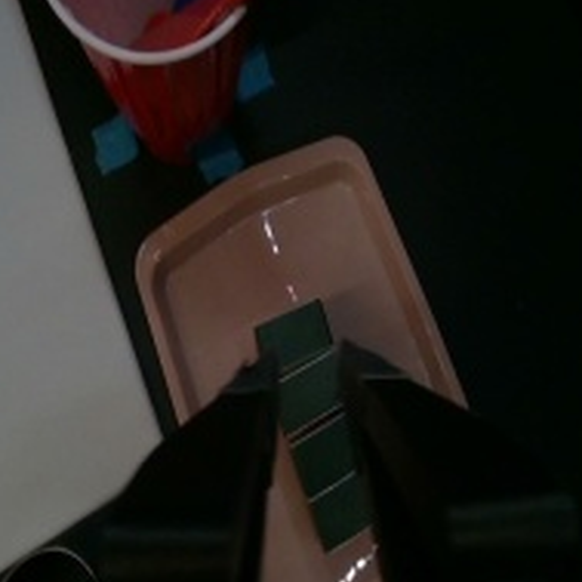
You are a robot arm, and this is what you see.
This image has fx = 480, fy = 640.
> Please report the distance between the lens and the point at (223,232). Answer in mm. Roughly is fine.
Its depth is about 298 mm.
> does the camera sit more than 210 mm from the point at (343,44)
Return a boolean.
true
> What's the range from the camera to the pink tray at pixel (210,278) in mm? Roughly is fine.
The pink tray at pixel (210,278) sits about 293 mm away.
